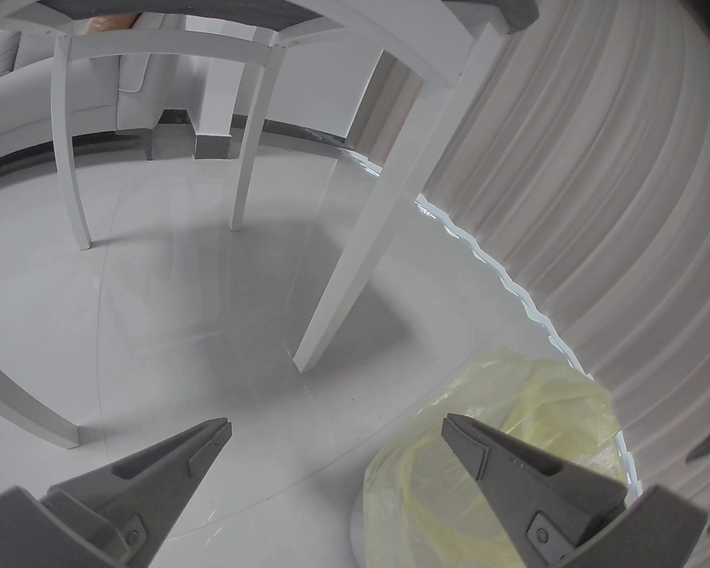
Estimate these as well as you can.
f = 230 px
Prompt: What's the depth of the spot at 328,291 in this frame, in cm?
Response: 23.9

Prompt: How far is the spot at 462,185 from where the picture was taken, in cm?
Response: 128.3

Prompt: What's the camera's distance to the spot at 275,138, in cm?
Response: 134.6

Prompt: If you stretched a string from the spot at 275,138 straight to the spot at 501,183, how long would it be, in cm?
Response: 137.0

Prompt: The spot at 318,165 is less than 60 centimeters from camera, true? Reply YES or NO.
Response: NO

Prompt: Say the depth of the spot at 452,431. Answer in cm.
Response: 8.1

